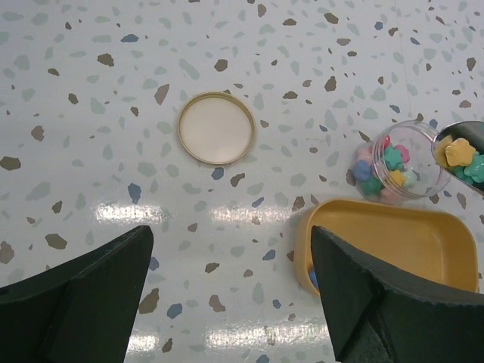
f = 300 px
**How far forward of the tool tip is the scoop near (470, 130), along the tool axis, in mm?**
About 111 millimeters.

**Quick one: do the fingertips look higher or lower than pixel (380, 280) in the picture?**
In the picture, the fingertips appear higher than pixel (380, 280).

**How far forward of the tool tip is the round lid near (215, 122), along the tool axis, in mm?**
About 194 millimeters.

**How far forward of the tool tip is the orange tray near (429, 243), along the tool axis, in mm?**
About 95 millimeters.

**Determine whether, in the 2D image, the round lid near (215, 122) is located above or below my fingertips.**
In the 2D image, the round lid near (215, 122) is above the fingertips.

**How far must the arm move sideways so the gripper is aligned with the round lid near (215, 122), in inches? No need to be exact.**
1 inch left.

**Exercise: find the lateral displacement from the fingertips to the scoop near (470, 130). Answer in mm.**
193 millimeters right.

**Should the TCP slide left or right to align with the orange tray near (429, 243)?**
Right.

